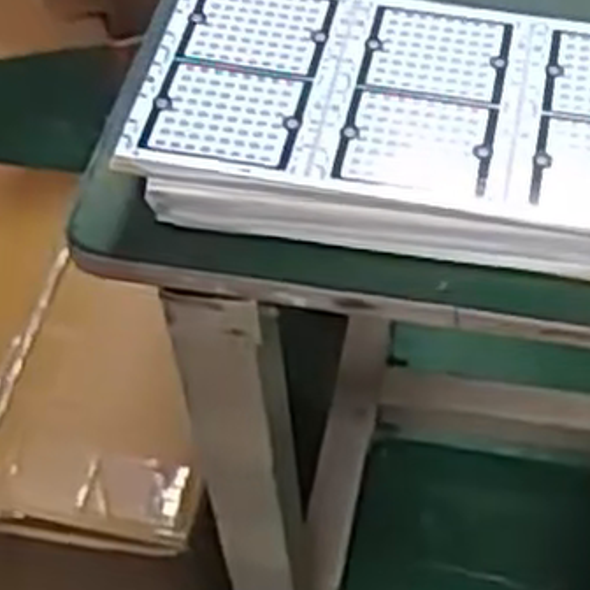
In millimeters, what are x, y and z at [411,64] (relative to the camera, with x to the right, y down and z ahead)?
(52, -104, 553)

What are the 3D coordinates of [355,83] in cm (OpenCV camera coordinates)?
(2.7, -9.4, 54.8)

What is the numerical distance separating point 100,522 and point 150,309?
0.544 feet

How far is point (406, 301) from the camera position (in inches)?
20.92

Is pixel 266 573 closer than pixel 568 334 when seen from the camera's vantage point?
No

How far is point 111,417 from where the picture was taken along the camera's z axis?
0.970 meters

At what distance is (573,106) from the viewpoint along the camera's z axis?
0.533 meters

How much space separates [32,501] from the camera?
929 mm

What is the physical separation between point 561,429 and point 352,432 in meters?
0.200

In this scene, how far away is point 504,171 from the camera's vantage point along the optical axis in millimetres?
520

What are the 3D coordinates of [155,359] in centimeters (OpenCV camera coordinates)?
(-10.5, 4.7, 98.5)

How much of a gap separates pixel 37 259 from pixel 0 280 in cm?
3.3

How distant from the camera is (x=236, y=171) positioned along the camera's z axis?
52.4 cm

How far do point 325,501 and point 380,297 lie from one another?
70.3cm

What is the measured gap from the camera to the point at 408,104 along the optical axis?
54.0 centimetres

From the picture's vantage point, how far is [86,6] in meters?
1.190

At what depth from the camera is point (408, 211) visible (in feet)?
1.687

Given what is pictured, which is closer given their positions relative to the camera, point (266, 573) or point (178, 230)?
point (178, 230)

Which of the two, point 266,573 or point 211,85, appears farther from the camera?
point 266,573

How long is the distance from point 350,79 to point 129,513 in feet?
1.563

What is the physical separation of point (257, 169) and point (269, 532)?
0.310 metres
